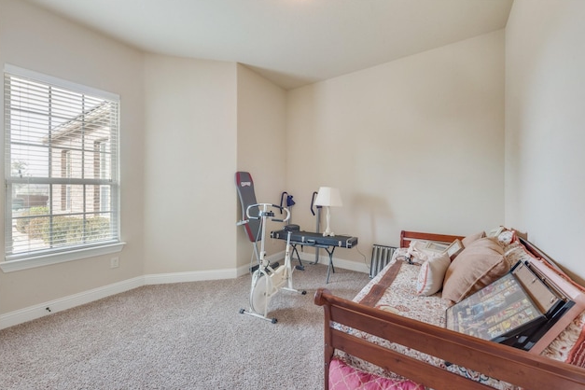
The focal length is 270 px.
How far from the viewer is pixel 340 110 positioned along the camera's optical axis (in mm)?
3928

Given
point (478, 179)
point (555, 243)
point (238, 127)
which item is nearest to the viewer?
point (555, 243)

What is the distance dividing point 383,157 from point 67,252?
373 centimetres

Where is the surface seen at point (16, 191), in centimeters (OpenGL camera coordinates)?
(-243, 3, -235)

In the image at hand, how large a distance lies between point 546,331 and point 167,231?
3.44m

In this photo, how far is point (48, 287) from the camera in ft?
8.33

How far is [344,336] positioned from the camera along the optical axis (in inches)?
53.7

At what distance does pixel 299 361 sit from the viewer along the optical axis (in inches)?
75.4

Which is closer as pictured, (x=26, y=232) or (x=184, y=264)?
(x=26, y=232)

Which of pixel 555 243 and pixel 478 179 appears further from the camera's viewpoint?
pixel 478 179

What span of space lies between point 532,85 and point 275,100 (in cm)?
314

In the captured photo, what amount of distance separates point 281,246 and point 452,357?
11.3ft

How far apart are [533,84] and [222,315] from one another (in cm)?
322

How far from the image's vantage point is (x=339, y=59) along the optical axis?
11.2 ft

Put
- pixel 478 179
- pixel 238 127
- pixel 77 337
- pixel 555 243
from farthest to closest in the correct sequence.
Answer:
pixel 238 127 → pixel 478 179 → pixel 77 337 → pixel 555 243

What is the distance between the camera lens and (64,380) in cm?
176

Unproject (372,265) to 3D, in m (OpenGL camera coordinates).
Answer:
(1.05, -0.92, -3.45)

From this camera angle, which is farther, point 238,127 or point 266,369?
point 238,127

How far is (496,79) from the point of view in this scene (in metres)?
2.86

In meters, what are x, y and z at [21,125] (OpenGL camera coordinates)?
(-2.40, 0.62, -2.37)

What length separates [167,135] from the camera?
3295mm

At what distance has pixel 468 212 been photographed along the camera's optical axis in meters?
3.04

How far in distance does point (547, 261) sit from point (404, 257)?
4.10ft
